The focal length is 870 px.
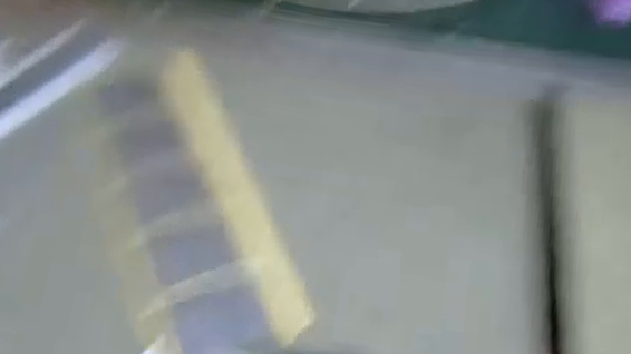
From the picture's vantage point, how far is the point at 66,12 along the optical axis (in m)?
0.756

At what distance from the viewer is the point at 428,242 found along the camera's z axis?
1.898 ft

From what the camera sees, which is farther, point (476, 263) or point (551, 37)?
point (551, 37)

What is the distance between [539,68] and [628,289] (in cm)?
23.1

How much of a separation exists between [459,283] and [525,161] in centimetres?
14.0

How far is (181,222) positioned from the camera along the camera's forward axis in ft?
1.919

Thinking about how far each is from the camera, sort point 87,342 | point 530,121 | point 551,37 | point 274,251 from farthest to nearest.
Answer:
point 551,37, point 530,121, point 274,251, point 87,342

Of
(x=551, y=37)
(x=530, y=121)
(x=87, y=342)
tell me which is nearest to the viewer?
(x=87, y=342)

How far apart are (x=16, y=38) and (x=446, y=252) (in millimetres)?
409

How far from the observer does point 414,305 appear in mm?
548

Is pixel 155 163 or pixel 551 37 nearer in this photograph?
pixel 155 163

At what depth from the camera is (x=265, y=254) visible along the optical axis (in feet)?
1.901

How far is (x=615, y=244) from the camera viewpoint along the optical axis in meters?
0.616

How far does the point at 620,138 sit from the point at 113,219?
1.275 feet

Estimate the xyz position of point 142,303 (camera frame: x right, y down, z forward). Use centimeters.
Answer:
(-10.9, 7.9, 54.6)

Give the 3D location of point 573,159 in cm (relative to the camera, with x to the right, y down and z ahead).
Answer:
(19.2, -1.4, 66.5)

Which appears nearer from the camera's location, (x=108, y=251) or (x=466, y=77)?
(x=108, y=251)

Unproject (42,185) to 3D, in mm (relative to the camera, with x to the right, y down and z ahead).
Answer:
(-195, 6, 613)

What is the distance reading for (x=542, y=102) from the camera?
0.712m

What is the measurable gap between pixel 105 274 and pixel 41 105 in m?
0.188

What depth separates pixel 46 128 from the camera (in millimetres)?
656

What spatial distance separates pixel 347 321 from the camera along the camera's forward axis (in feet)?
1.796

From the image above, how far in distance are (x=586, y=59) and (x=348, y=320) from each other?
37.0 centimetres
